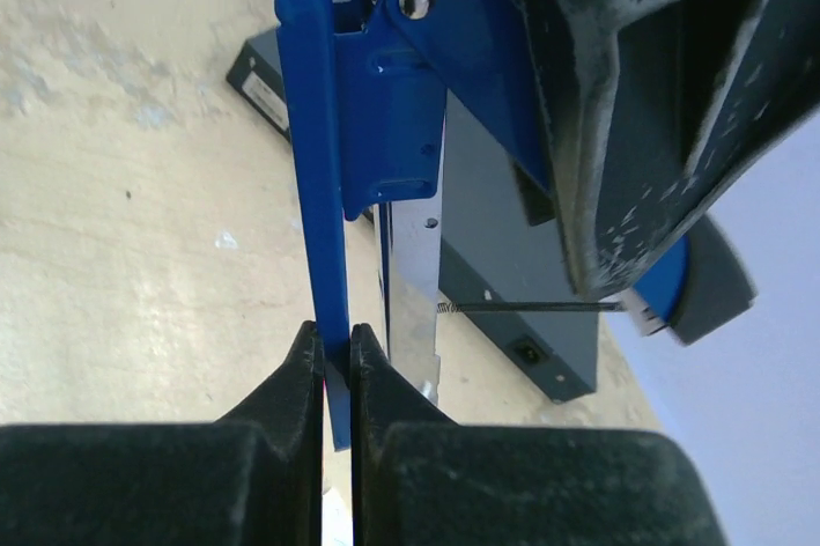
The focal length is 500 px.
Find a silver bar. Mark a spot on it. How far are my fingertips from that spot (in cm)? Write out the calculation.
Where the fingertips would meet: at (338, 332), depth ~ 15.0 cm
Silver bar: at (413, 274), depth ~ 12.7 cm
Forward = object depth - fingertip depth = 12.7 - 15.0 = -2.3 cm
Right of the fingertips ~ 1.9 cm
Down from the fingertips ~ -1.7 cm
Distance = sqrt(forward**2 + right**2 + down**2) = sqrt((-2.3)**2 + 1.9**2 + (-1.7)**2) = 3.4 cm
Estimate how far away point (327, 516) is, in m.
0.30
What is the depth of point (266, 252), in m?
0.37
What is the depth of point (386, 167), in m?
0.10
